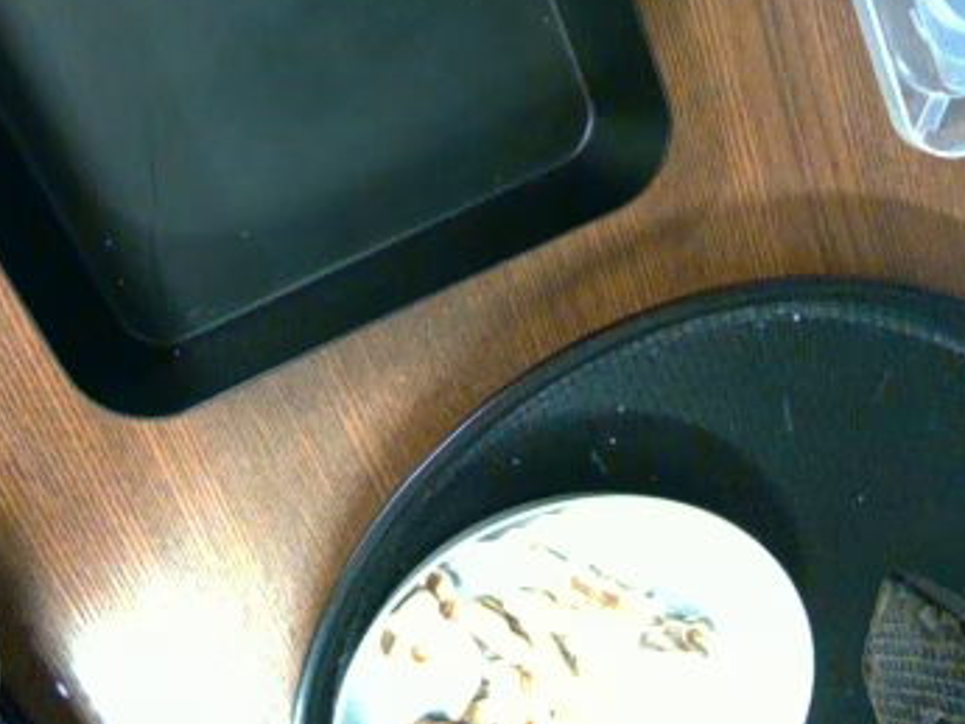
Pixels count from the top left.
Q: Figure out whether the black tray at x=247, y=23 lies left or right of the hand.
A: Going by the photo, left.
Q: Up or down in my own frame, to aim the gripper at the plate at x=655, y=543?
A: For pointing at the plate at x=655, y=543, the required vertical shift in gripper coordinates is down.
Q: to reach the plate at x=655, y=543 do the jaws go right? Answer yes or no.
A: Yes.
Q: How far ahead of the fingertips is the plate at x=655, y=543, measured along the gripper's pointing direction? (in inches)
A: The plate at x=655, y=543: 7.7 in.
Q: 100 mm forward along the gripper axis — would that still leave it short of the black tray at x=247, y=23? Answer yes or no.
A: Yes.
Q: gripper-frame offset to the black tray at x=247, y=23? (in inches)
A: It's 2.3 in to the left, 1.1 in up and 8.4 in forward in the gripper's frame.
